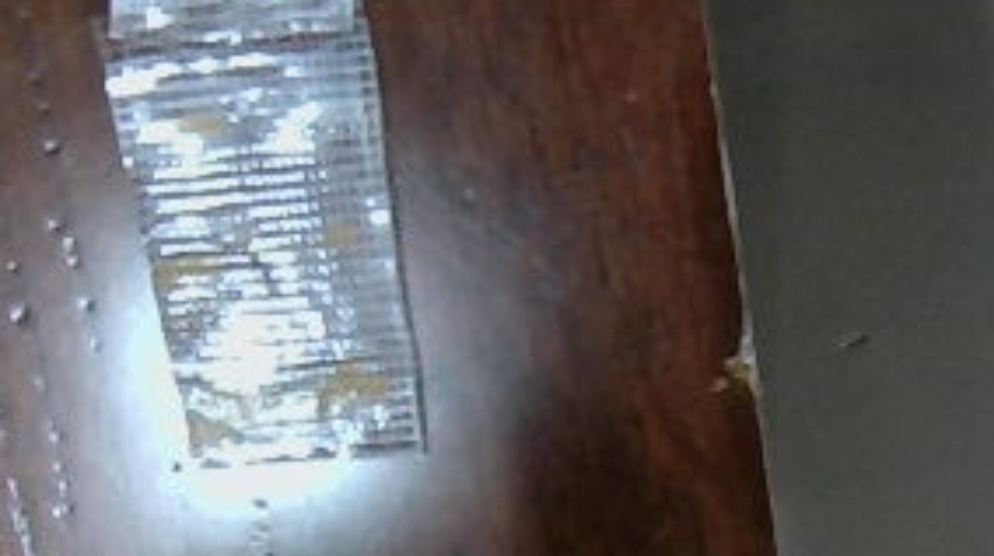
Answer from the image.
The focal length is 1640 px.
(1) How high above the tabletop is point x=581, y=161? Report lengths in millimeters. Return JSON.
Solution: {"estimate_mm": 199}
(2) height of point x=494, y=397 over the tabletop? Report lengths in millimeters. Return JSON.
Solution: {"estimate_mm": 200}
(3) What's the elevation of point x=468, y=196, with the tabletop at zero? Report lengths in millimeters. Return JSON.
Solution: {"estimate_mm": 199}
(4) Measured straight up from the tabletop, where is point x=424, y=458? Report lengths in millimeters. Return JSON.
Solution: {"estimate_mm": 200}
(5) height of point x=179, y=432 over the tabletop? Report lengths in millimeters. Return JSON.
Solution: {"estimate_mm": 199}
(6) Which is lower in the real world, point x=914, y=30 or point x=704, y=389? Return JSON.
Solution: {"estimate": "point x=914, y=30"}
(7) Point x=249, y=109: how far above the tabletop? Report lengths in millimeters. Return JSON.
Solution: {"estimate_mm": 199}
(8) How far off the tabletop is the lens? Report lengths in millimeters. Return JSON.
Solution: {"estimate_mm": 407}
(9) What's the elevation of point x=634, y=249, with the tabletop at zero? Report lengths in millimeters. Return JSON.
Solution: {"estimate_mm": 200}
